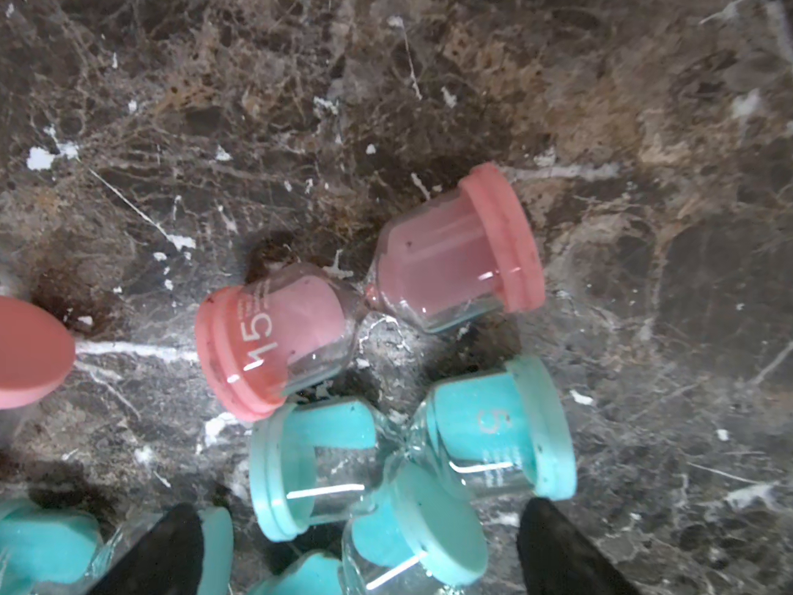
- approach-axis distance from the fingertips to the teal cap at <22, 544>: 4.2 cm
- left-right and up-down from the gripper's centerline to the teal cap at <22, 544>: left 13.8 cm and down 7.3 cm
